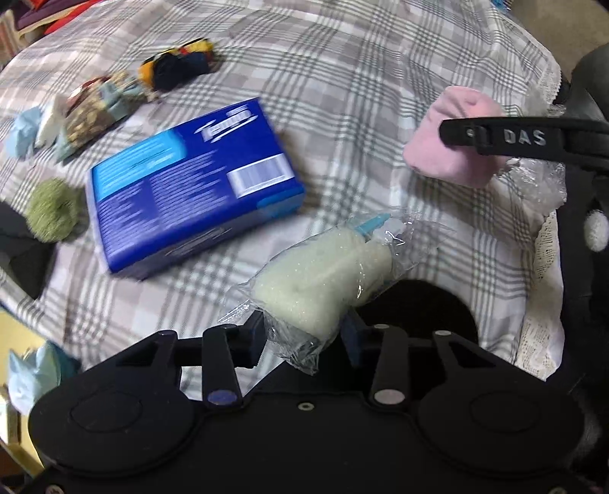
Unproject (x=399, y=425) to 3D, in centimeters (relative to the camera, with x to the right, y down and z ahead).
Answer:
(2.0, 3.9, 5.1)

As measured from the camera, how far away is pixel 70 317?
0.194 metres

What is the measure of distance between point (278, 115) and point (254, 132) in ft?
0.326

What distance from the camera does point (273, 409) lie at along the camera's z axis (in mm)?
58

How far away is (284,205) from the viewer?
20.1cm

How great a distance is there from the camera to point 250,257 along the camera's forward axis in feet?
0.748

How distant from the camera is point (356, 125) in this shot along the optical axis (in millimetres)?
285

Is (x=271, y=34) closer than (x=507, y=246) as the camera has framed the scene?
No

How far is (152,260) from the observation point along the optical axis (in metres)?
0.182

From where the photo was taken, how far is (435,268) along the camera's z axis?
258mm

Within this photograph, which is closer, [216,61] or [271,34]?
[216,61]

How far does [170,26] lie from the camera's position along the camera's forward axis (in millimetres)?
344

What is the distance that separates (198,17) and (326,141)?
1.288 ft

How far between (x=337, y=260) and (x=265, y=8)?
543 mm

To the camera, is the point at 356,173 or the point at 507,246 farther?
the point at 507,246

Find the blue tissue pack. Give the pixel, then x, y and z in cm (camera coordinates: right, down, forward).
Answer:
(193,186), at (-7.6, -4.1, 17.7)

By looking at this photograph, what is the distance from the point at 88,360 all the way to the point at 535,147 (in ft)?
1.238

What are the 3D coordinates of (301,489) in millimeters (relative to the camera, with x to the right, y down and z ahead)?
(-1, 41, 35)
